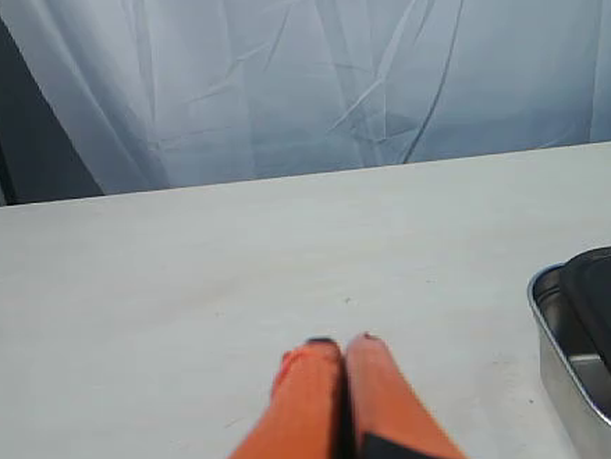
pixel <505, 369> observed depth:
0.426 meters.
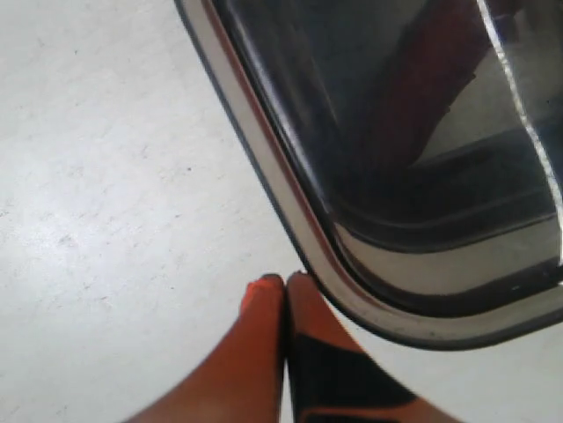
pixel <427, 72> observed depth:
0.176 meters.
